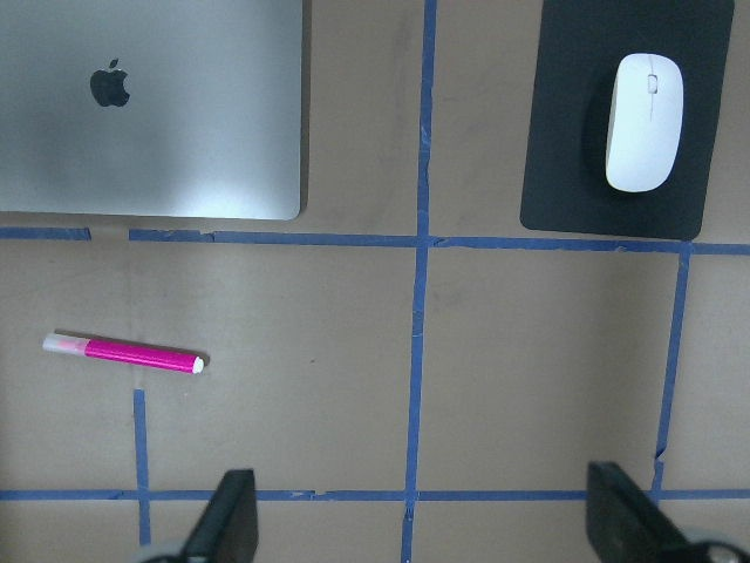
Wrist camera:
If the notebook is the target, which direction of camera turn would correct the aim, left or right?
=> left
Which side edge, left or right, could the notebook reach with the shorter sideways trip?
=> left
Would pulling the mouse to the right bring it closer to the centre of the photo?
=> no
